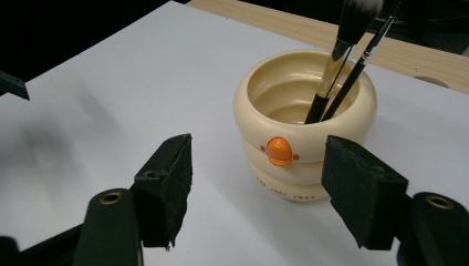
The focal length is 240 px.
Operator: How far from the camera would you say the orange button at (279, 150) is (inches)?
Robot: 6.1 inches
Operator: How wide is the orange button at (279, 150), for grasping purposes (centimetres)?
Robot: 1.6 centimetres
